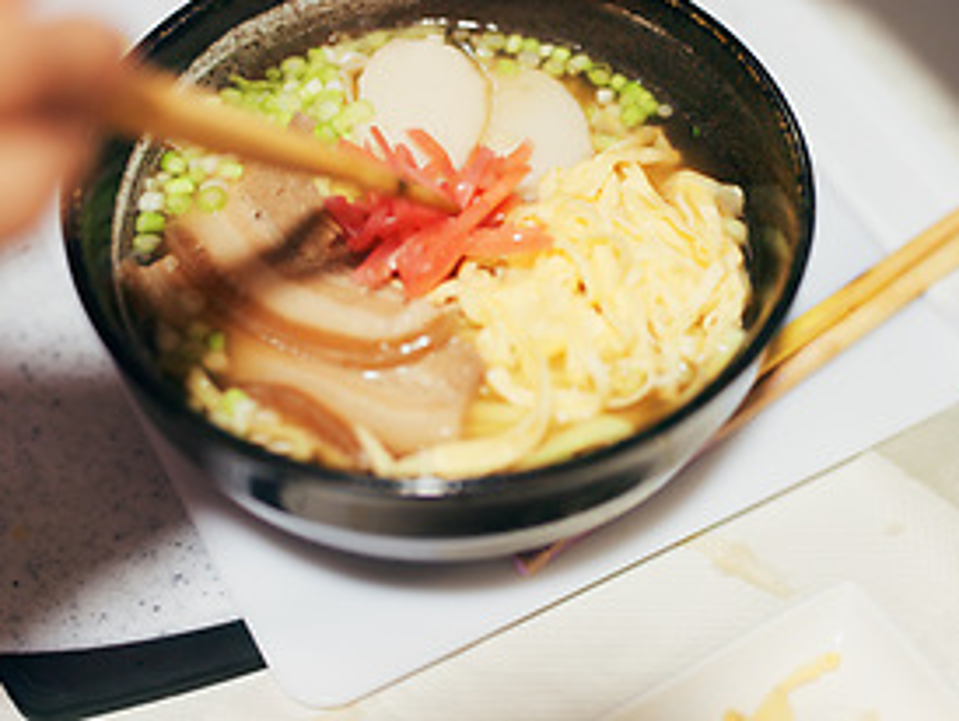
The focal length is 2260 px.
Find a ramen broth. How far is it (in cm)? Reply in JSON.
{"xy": [439, 292], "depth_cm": 50.9}
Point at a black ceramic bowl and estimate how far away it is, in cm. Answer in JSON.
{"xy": [512, 5], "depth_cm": 55.9}
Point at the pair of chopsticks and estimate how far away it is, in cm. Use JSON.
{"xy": [901, 281], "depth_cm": 54.1}
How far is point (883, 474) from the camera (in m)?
0.543
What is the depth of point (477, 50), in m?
0.566
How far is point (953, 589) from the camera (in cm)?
52.5
